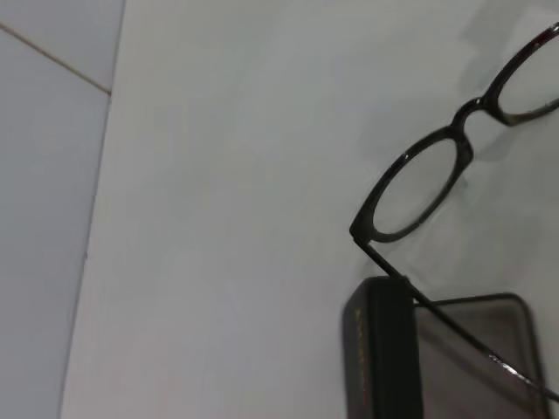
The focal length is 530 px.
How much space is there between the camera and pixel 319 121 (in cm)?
31.9

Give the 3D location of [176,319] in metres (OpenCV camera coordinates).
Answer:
(-0.060, 0.067, 0.331)

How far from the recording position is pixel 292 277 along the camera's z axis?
0.971 feet

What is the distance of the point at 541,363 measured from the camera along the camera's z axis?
21.9cm

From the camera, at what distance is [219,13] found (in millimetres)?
400

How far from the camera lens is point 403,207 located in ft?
0.895

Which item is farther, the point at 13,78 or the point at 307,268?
the point at 13,78

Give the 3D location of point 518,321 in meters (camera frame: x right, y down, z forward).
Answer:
(0.103, 0.046, 0.227)

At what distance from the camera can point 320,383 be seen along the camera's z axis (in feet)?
0.879

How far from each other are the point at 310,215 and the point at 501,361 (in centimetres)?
12.4

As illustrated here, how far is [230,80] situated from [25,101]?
14.1 centimetres

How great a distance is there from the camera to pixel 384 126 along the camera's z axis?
0.294m

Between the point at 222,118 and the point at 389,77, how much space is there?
0.119 meters

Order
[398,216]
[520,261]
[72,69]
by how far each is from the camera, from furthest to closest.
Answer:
[72,69] → [398,216] → [520,261]

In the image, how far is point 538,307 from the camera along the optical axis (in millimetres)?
226

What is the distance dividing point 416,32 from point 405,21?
0.011m

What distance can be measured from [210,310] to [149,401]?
0.216 feet

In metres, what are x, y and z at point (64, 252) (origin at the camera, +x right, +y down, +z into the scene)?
(-0.149, 0.029, 0.381)

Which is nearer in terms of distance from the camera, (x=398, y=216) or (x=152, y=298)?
(x=398, y=216)

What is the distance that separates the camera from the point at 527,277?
232 mm

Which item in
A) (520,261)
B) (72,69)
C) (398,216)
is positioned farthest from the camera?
(72,69)

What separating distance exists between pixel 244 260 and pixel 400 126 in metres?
0.118

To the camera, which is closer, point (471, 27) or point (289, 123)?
point (471, 27)
